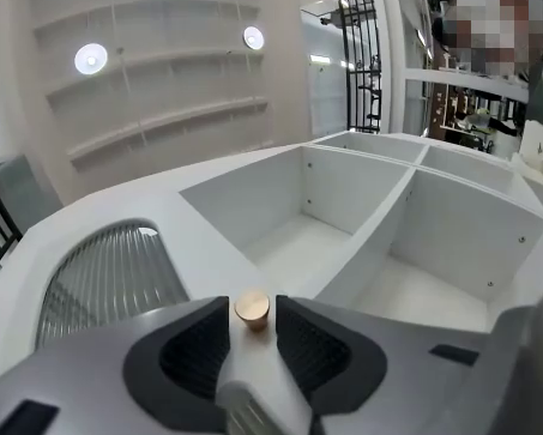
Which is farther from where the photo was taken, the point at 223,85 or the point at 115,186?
the point at 223,85

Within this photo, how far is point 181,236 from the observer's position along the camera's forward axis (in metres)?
0.189

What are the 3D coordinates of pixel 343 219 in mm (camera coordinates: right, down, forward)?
(222, 8, 543)

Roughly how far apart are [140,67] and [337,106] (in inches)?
220.23

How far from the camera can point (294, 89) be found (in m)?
4.260

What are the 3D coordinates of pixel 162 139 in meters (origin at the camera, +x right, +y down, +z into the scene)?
(-2.363, -1.707, 3.316)

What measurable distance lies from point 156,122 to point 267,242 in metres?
4.086

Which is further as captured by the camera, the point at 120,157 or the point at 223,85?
the point at 223,85

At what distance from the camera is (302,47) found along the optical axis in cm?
348.6

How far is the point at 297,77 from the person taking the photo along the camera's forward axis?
13.210 ft

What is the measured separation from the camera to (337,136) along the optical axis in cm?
62.2

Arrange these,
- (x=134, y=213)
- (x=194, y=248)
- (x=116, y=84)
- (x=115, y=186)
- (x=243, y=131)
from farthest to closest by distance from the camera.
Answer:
(x=243, y=131), (x=116, y=84), (x=115, y=186), (x=134, y=213), (x=194, y=248)

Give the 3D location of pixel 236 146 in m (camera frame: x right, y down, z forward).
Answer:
(-0.922, -1.919, 4.592)

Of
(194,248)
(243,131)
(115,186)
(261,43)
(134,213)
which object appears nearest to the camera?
(194,248)

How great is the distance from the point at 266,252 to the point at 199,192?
0.254 m

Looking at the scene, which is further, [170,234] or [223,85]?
[223,85]

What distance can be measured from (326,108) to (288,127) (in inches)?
56.07

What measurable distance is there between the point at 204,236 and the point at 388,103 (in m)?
4.298

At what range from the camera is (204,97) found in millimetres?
3525

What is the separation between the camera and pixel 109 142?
2.612 m

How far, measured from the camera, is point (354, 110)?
3.755 metres

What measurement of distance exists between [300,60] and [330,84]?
1.431 meters

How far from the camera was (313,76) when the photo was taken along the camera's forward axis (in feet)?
13.868
